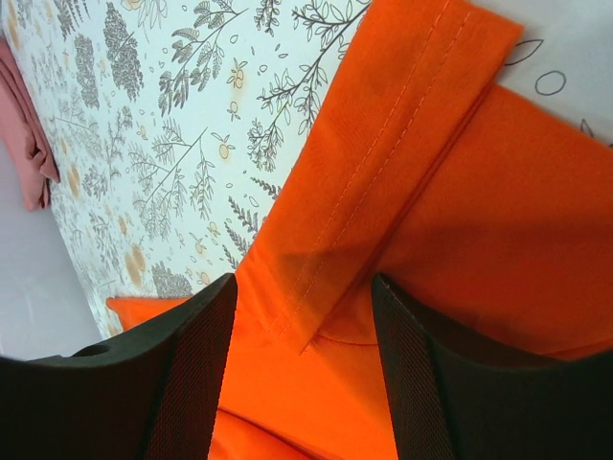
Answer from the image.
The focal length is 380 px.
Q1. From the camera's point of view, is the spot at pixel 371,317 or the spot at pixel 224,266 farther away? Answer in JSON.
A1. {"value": "spot at pixel 224,266"}

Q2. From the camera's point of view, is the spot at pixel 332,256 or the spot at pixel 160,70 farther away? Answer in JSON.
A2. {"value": "spot at pixel 160,70"}

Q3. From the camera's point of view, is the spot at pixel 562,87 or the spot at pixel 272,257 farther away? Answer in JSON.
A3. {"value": "spot at pixel 272,257"}

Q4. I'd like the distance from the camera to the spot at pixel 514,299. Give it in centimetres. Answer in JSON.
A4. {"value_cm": 11.3}

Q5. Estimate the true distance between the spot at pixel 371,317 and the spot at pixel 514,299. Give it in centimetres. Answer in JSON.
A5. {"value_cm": 5.8}

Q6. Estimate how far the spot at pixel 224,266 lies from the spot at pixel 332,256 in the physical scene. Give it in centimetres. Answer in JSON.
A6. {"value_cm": 11.3}

